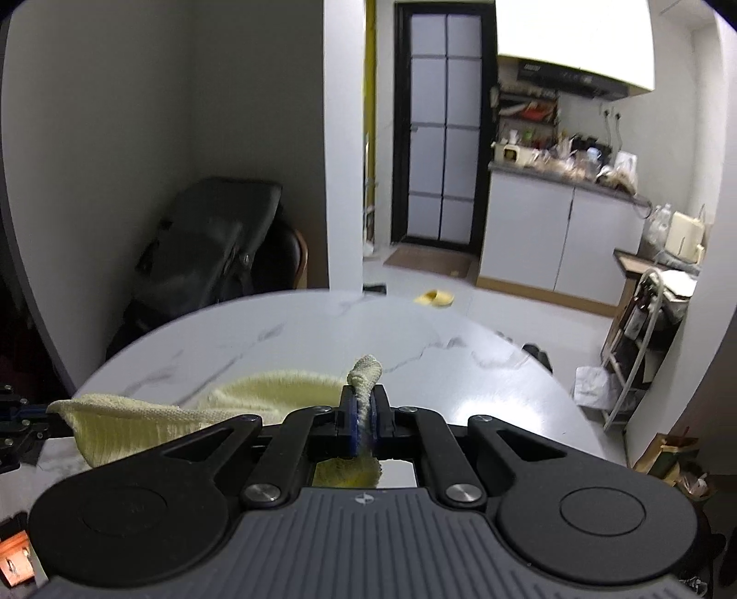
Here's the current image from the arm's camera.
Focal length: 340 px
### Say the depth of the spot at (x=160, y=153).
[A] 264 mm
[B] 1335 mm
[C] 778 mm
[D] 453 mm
C

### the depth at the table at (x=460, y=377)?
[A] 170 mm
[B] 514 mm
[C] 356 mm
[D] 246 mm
C

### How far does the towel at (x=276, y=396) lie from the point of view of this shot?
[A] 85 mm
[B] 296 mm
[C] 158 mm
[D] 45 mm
B

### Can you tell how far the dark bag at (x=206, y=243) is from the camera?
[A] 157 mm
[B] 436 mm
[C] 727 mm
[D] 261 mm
C

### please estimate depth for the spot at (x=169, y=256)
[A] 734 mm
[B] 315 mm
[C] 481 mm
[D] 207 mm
A

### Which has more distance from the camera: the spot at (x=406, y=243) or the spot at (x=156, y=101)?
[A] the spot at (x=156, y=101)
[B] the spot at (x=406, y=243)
B

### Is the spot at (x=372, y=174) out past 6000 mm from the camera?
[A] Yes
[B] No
B

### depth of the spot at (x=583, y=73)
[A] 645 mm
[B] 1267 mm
B

